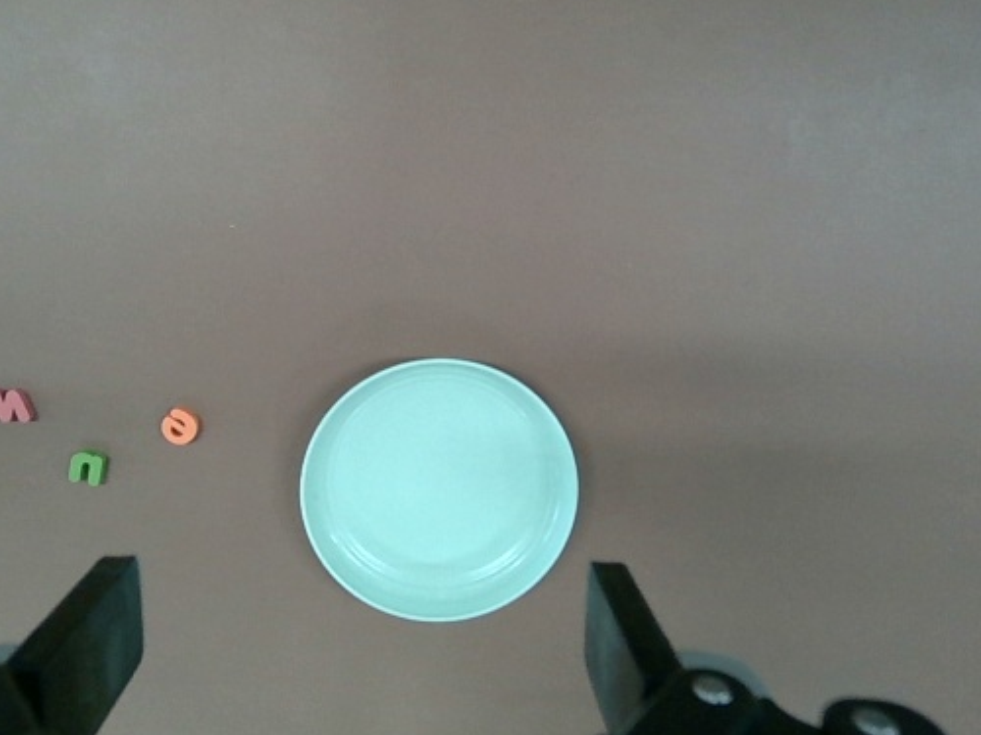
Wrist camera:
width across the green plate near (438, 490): 0.201 m.
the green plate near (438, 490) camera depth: 0.562 m.
